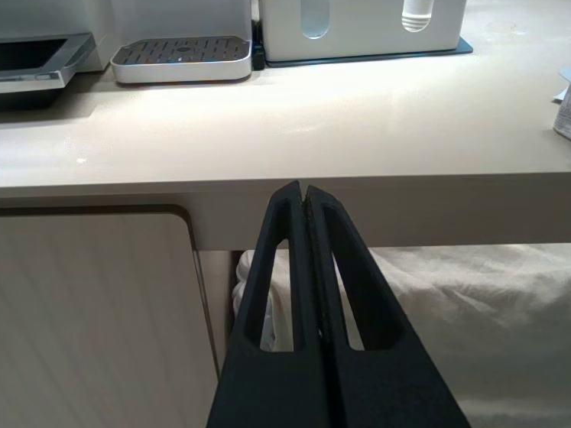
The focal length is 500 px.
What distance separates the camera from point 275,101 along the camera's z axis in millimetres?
627

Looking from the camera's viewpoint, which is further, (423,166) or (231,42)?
(231,42)

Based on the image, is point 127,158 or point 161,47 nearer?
point 127,158

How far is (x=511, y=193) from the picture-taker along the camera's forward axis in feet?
1.687

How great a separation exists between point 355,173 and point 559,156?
0.211m

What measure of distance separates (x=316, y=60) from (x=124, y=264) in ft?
1.286

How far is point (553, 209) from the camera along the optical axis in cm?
53.0

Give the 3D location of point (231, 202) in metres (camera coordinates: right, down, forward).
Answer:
(-0.056, -0.012, 0.514)

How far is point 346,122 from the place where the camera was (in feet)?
1.911

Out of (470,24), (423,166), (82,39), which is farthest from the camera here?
(470,24)

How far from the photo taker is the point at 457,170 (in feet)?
1.649

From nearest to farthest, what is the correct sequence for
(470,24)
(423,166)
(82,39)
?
(423,166)
(82,39)
(470,24)

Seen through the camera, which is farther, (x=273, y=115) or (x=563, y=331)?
(x=563, y=331)

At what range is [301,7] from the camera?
2.192 ft

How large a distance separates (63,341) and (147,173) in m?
0.300

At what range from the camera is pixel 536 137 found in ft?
1.806

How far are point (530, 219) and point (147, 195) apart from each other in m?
0.403

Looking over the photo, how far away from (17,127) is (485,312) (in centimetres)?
72.6

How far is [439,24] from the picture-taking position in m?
0.701

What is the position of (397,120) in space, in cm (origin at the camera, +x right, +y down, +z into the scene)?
(12.8, -10.8, 58.3)

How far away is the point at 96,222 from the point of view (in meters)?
0.515

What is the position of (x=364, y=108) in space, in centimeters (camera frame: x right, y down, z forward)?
(9.4, -12.6, 60.4)

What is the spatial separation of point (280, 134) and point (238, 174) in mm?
89
